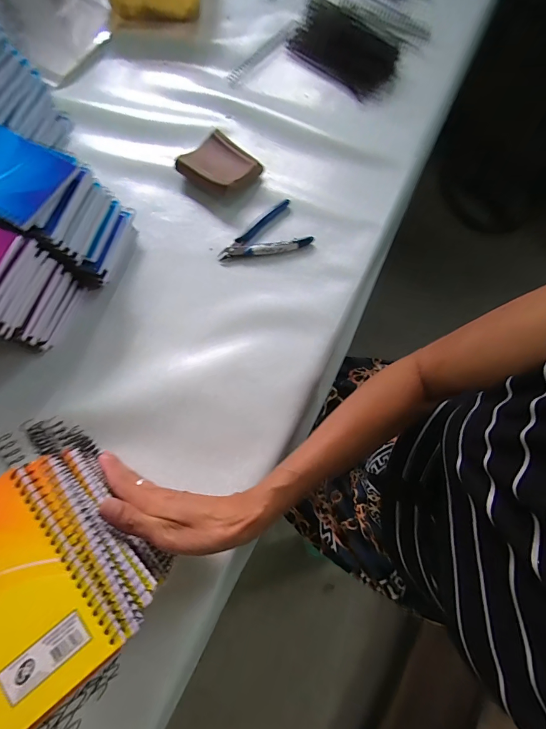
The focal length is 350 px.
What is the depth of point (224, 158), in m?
0.444
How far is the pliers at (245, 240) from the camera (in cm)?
44.1
